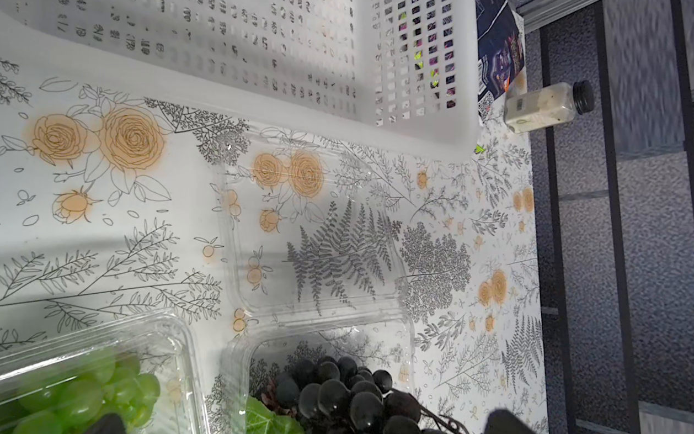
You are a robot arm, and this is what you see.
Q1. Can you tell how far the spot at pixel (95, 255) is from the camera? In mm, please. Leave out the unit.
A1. 199

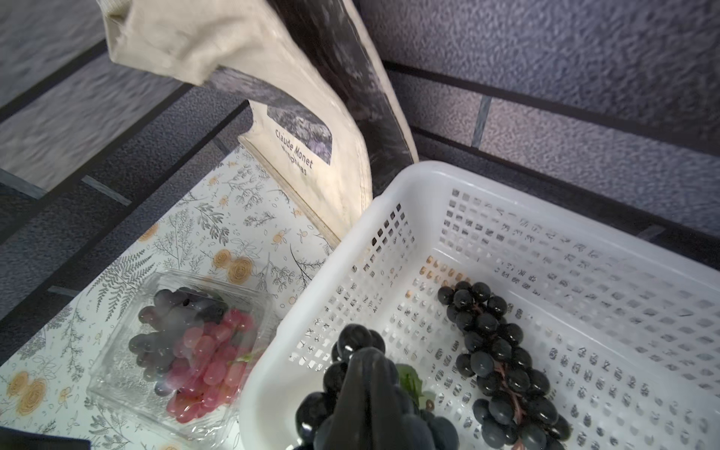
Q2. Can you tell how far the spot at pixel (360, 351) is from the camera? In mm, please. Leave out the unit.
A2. 98

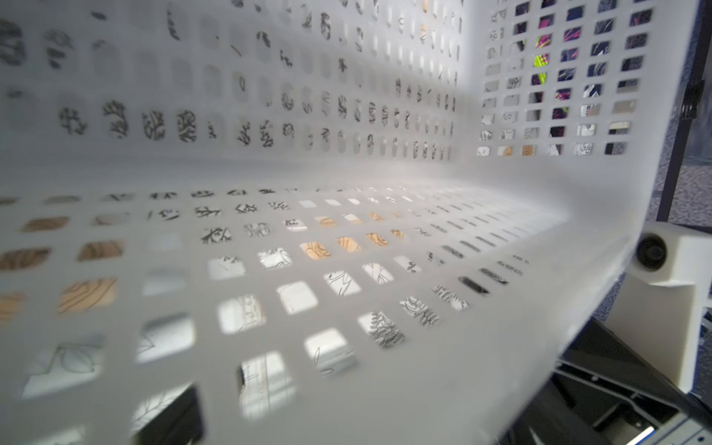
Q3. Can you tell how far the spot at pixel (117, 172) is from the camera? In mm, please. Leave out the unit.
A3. 84

